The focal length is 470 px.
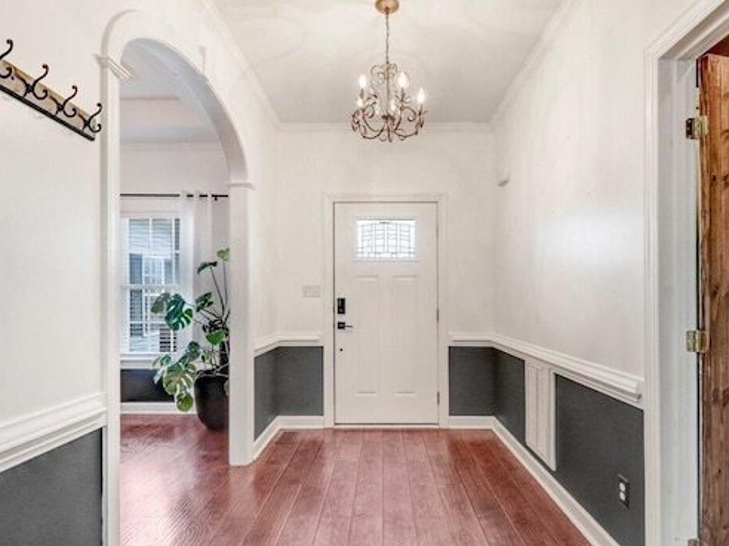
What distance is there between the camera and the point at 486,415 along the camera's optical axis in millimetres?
4122

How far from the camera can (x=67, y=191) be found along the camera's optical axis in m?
1.49

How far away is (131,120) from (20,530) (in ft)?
12.6

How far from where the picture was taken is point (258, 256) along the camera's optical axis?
3.65 metres

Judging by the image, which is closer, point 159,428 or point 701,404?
point 701,404

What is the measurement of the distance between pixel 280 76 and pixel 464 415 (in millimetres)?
3181

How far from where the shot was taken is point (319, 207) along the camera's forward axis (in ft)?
14.0

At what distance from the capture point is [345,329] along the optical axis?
13.9ft

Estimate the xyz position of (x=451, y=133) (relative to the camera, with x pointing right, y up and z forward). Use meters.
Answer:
(0.80, 1.27, 4.26)

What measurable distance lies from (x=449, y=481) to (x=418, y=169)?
2.65 m

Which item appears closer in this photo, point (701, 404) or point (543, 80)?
point (701, 404)

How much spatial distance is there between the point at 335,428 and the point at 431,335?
1.21 m

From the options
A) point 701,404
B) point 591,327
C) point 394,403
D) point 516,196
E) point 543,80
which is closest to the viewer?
point 701,404

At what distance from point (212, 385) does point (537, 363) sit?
275 cm

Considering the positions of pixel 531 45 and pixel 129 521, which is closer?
pixel 129 521

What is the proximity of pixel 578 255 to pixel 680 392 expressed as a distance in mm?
912

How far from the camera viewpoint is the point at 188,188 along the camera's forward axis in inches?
190

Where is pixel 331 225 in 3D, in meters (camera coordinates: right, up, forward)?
(-0.30, 0.43, 4.25)

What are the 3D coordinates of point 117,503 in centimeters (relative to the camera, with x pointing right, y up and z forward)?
(-90, -84, 172)

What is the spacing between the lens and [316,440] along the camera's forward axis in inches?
152

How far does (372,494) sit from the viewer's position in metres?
2.78

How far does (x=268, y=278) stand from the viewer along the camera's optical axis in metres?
3.95

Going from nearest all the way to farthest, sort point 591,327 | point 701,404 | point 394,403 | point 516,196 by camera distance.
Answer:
point 701,404
point 591,327
point 516,196
point 394,403
